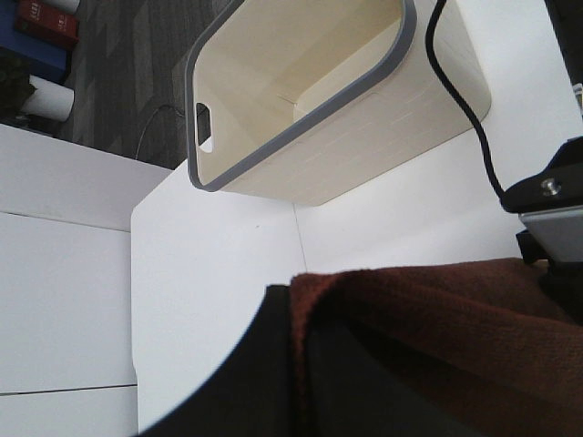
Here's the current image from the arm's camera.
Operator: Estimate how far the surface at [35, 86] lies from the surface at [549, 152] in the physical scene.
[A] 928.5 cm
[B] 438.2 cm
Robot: B
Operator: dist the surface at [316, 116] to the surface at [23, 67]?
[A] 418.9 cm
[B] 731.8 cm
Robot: A
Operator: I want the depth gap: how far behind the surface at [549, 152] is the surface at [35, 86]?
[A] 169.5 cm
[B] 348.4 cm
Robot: B
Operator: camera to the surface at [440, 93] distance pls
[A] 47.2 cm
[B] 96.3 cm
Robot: A
